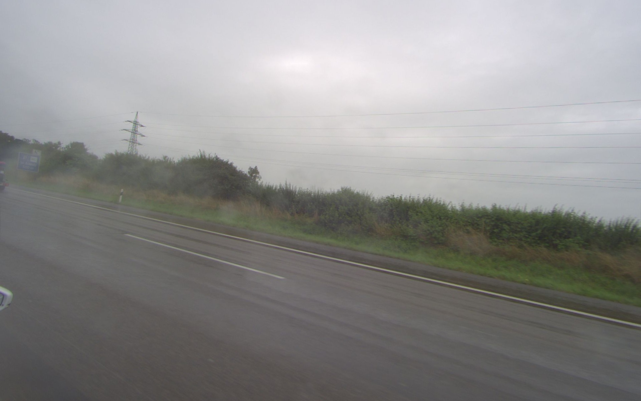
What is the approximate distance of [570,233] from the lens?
1478 cm

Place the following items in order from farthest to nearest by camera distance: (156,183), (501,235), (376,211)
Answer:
(156,183) > (376,211) > (501,235)

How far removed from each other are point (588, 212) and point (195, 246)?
16523 mm

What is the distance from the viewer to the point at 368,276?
8.34m

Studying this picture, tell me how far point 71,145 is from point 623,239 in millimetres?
55437

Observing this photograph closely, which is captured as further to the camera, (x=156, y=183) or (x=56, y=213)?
(x=56, y=213)

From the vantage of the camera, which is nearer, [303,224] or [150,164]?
[303,224]

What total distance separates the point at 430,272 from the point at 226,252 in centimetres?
1073

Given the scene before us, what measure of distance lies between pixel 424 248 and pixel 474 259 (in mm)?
2233

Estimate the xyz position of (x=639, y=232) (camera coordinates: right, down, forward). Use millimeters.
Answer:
(13052, 924, 13537)

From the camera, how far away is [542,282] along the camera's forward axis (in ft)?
35.7

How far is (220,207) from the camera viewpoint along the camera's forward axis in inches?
931

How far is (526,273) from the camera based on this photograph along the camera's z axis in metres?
13.0

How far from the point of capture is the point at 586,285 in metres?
11.7

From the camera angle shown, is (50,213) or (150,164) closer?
(150,164)

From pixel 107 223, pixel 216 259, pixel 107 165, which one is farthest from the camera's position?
pixel 107 165

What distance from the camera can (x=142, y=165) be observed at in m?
33.5

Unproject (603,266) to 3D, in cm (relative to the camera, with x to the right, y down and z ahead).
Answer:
(1096, 212, 1281)

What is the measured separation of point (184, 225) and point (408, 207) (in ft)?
38.5

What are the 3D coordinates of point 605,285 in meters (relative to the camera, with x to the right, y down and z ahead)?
(10.33, 2.68, 11.98)

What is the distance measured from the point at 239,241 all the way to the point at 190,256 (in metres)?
4.39

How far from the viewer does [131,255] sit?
6941mm

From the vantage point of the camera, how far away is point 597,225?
14282 millimetres
